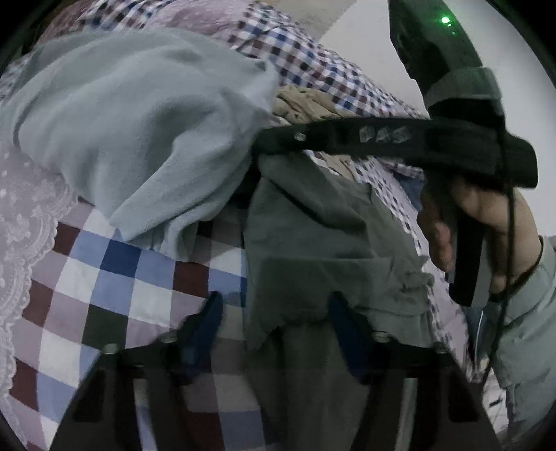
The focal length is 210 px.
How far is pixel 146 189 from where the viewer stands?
0.294 ft

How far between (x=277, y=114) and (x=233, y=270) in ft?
1.174

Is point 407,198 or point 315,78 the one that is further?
point 407,198

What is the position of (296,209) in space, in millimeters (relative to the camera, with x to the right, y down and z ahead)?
(19, -26, 178)

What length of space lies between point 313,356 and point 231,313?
0.065 metres

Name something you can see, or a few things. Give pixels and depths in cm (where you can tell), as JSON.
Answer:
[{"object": "checked bedspread", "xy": [115, 278], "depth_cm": 9.7}, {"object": "white wall", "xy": [365, 42]}, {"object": "bunched checked quilt", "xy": [313, 59], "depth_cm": 43.6}, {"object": "grey-green garment", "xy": [323, 236]}, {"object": "beige garment", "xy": [306, 101], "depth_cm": 39.5}, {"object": "light blue fleece", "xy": [139, 115], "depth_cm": 7.7}]

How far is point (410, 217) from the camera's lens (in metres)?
0.618

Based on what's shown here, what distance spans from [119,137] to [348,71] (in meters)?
0.728

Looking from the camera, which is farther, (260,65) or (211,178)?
(260,65)

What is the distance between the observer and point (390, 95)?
65.0 centimetres

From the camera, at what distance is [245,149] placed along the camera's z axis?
0.128m

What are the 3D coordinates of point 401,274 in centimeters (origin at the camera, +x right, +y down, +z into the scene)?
(21.3, 5.8, 30.9)

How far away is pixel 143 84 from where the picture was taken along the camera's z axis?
7.6 cm

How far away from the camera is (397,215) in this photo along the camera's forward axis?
51.6 cm

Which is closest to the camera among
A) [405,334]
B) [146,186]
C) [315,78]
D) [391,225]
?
[146,186]

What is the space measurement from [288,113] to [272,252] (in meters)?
0.353

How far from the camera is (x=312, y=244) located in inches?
7.13

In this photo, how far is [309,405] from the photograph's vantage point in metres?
0.105
